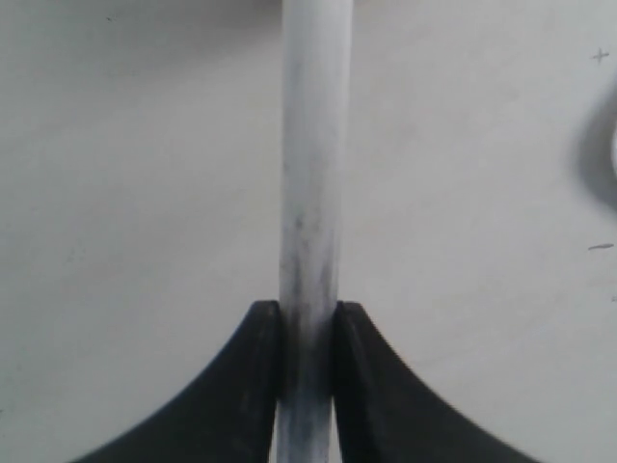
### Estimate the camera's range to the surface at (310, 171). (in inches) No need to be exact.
4 in.

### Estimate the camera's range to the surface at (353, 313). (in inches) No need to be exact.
4 in.

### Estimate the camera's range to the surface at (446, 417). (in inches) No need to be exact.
3 in.

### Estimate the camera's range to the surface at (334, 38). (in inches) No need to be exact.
4 in.

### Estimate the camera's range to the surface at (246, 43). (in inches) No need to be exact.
11 in.

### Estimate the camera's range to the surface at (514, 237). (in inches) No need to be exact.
11 in.

